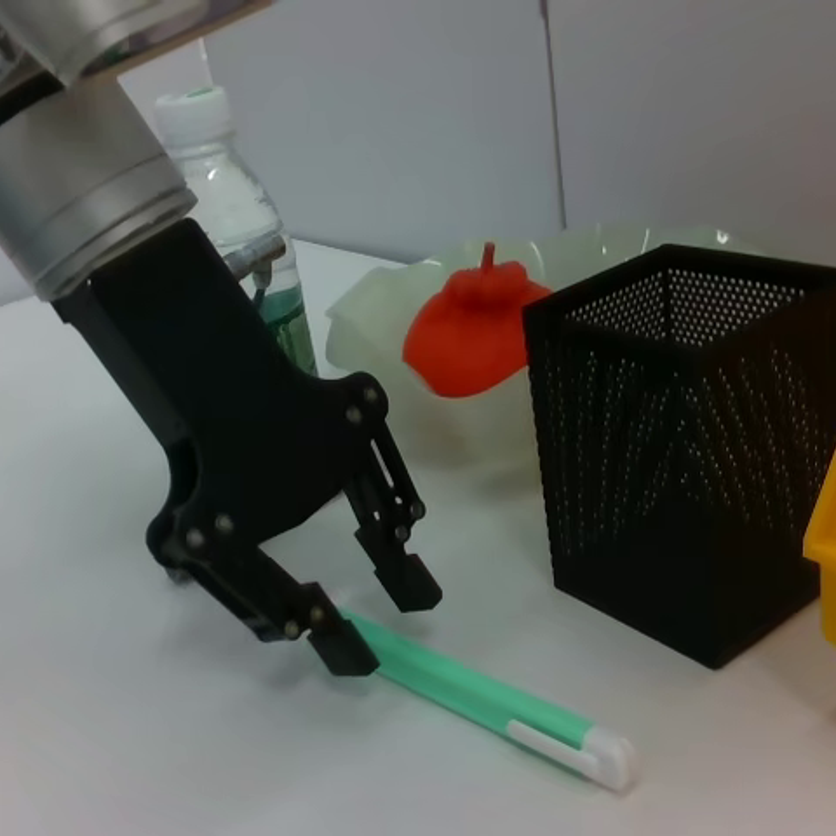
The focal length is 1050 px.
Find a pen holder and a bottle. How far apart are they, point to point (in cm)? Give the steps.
Pen holder: pixel (690, 370), depth ≈ 28.7 cm
Bottle: pixel (237, 213), depth ≈ 44.5 cm
Offset in the image plane ≈ 16.0 cm
Depth offset = 44.5 - 28.7 = 15.8 cm
Total distance = √(offset in the image plane² + depth offset²) = √(16.0² + 15.8²) = 22.5 cm
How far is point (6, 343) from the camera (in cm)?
77.0
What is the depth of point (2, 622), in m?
0.427
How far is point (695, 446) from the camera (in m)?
0.299
